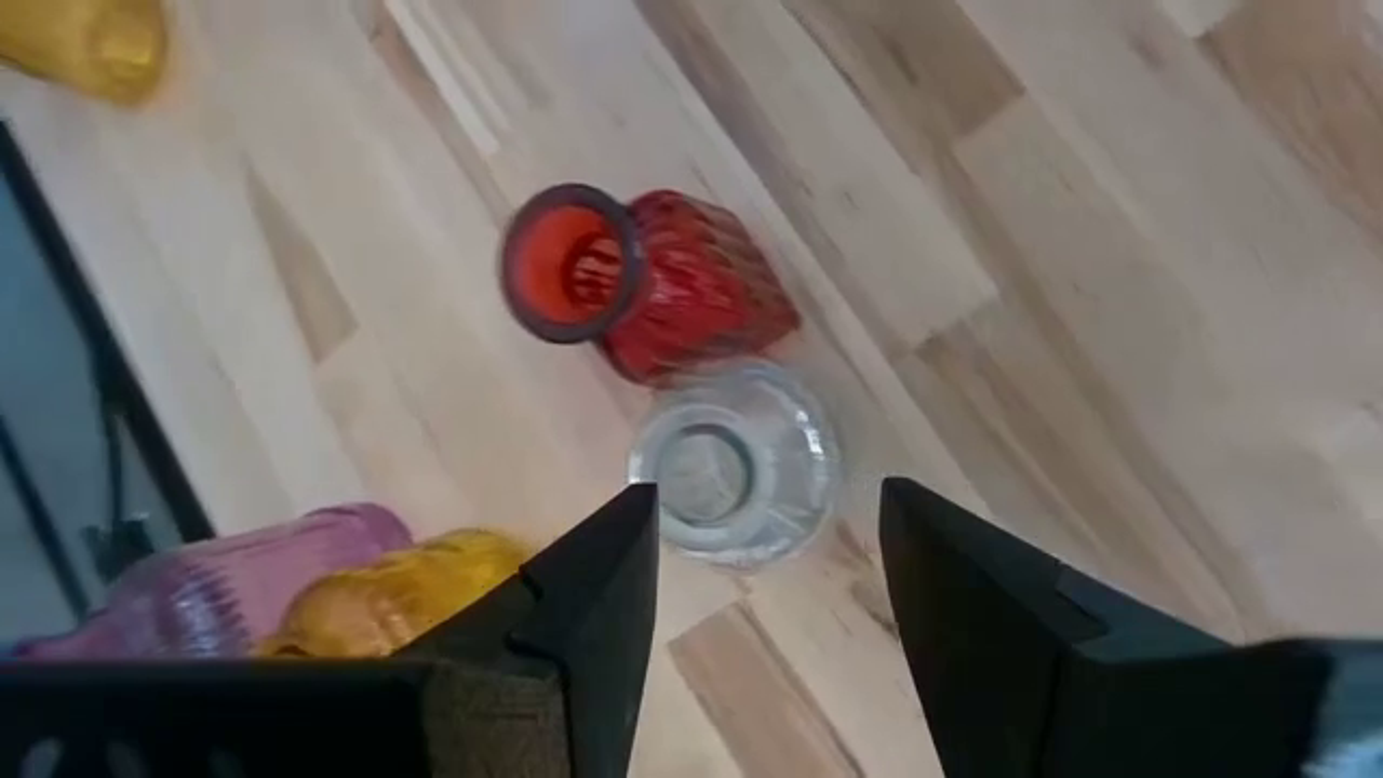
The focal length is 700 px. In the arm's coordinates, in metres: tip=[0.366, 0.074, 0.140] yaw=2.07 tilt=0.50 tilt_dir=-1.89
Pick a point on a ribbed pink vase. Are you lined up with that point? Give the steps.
Ribbed pink vase: at (199, 601)
Where the gripper would land: (884, 443)
Error right in the picture ~ -0.214 m
Error up in the picture ~ -0.053 m
Picture right, in the arm's axes = (cos(yaw), sin(yaw)) = (cos(2.07), sin(2.07)) = (-0.479, 0.878)
Picture up, in the arm's axes = (-sin(yaw), cos(yaw)) = (-0.878, -0.479)
Move = error right * picture right + error up * picture up = -0.214 * (-0.479, 0.878) + (-0.053) * (-0.878, -0.479) = (0.149, -0.163) m
New position = tip + move = (0.366, 0.074) + (0.149, -0.163) = (0.515, -0.089) m
Distance to move = sqrt(0.149**2 + (-0.163)**2) = 0.221 m
Lined up (within 0.02 m)? 0.221 >= 0.02, so no
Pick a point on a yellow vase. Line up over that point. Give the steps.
Yellow vase: at (368, 608)
Where the gripper would land: (884, 443)
Error right in the picture ~ -0.155 m
Error up in the picture ~ -0.053 m
Picture right, in the arm's axes = (cos(yaw), sin(yaw)) = (cos(2.07), sin(2.07)) = (-0.479, 0.878)
Picture up, in the arm's axes = (-sin(yaw), cos(yaw)) = (-0.878, -0.479)
Move = error right * picture right + error up * picture up = -0.155 * (-0.479, 0.878) + (-0.053) * (-0.878, -0.479) = (0.121, -0.111) m
New position = tip + move = (0.366, 0.074) + (0.121, -0.111) = (0.487, -0.037) m
Distance to move = sqrt(0.121**2 + (-0.111)**2) = 0.164 m
Lined up to begin with (within 0.02 m)? 0.164 >= 0.02, so no
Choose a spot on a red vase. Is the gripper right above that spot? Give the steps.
Red vase: at (640, 277)
Where the gripper would land: (884, 443)
Error right in the picture ~ -0.044 m
Error up in the picture ~ 0.046 m
Picture right, in the arm's axes = (cos(yaw), sin(yaw)) = (cos(2.07), sin(2.07)) = (-0.479, 0.878)
Picture up, in the arm's axes = (-sin(yaw), cos(yaw)) = (-0.878, -0.479)
Move = error right * picture right + error up * picture up = -0.044 * (-0.479, 0.878) + 0.046 * (-0.878, -0.479) = (-0.019, -0.061) m
New position = tip + move = (0.366, 0.074) + (-0.019, -0.061) = (0.347, 0.013) m
Distance to move = sqrt((-0.019)**2 + (-0.061)**2) = 0.064 m
Lined up (within 0.02 m)? 0.064 >= 0.02, so no
